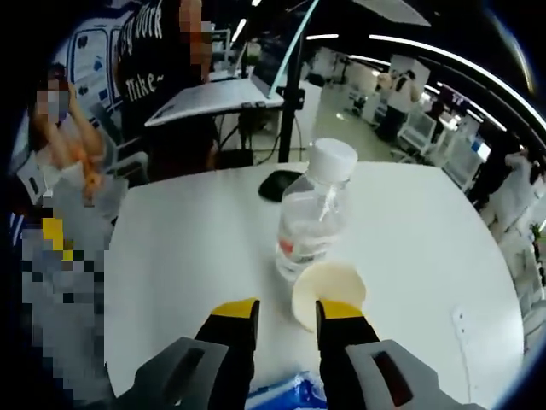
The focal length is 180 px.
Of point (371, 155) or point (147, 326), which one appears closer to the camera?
point (147, 326)

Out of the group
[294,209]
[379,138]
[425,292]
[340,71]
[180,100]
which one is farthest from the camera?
[340,71]

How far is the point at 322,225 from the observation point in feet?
0.466

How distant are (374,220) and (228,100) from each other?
36.6 cm

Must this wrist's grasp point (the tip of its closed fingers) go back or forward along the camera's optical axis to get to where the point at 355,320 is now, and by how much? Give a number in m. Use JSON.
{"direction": "back", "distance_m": 0.056}

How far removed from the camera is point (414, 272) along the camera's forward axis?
0.251m

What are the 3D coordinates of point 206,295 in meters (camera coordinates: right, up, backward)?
(-0.096, -0.106, -0.200)

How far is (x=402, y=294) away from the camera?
223 millimetres

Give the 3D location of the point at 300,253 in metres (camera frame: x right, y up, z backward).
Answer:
(0.017, -0.037, -0.164)

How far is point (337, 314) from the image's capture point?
0.262 feet

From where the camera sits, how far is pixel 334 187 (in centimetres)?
12.5

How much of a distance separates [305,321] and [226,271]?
0.454ft

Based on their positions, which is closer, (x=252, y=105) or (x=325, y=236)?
(x=325, y=236)

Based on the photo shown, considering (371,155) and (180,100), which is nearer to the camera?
(180,100)

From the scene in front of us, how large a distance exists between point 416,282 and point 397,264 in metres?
0.054

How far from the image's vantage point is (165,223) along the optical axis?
26.4cm

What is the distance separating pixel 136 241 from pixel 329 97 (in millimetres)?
4724

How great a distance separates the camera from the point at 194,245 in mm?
246

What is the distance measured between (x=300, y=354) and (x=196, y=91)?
1.981 feet

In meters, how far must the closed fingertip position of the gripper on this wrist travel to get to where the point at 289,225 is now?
0.051

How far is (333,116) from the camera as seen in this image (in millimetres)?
2952

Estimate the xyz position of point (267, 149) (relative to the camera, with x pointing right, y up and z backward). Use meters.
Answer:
(-0.146, 0.634, -1.734)

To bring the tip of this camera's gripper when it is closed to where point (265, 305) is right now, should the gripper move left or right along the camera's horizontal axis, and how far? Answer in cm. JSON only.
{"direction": "left", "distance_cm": 3.1}

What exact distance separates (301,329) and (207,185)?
29.9cm

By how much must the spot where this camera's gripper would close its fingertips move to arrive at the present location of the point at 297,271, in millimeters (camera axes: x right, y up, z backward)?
(6, -10, -68)

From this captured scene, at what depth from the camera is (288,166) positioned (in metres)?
0.406

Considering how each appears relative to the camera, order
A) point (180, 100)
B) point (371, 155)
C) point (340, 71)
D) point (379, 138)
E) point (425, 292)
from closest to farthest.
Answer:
point (425, 292) → point (180, 100) → point (371, 155) → point (379, 138) → point (340, 71)
